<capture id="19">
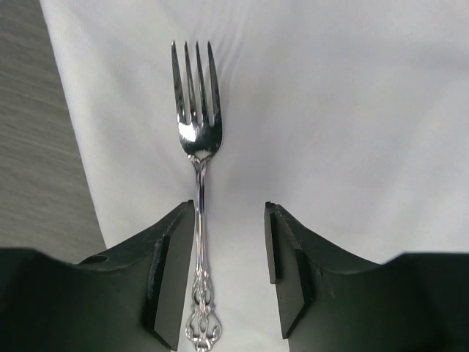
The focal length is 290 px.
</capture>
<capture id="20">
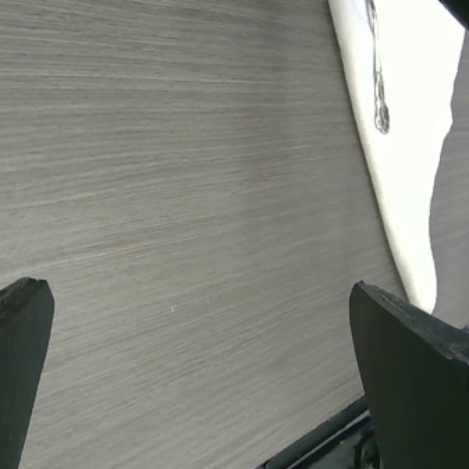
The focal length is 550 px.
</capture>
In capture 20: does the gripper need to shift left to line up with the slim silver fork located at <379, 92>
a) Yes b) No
b) No

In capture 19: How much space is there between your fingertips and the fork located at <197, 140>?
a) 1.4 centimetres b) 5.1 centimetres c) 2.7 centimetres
b) 5.1 centimetres

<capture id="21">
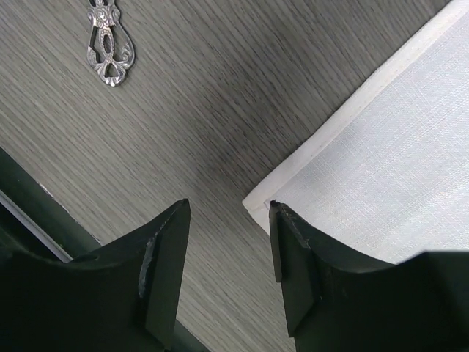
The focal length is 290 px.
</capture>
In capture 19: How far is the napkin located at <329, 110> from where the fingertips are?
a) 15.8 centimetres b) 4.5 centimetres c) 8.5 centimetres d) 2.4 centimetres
c) 8.5 centimetres

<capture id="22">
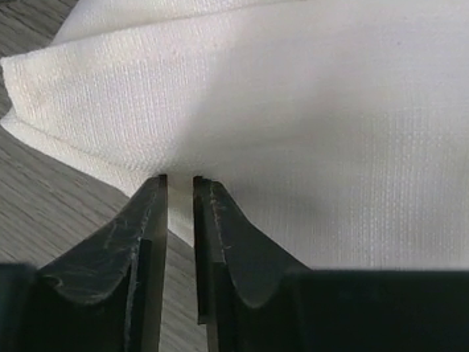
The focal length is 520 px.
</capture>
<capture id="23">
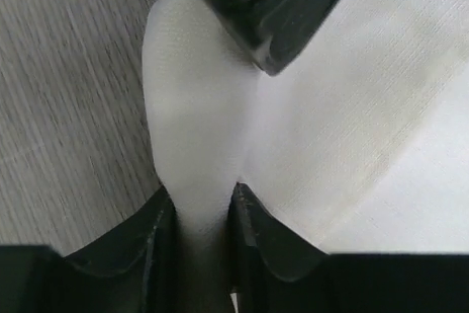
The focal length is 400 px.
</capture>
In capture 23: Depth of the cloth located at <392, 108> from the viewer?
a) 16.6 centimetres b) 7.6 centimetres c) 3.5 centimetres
a) 16.6 centimetres

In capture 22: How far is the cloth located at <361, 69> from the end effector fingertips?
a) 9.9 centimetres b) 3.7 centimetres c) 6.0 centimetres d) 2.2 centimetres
c) 6.0 centimetres

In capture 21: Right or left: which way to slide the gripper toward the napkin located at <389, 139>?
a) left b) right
b) right

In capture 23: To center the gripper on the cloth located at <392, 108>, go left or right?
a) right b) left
a) right

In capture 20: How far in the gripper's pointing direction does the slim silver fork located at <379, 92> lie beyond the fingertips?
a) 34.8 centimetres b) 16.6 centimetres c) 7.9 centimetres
a) 34.8 centimetres

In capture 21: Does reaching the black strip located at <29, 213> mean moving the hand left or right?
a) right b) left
b) left

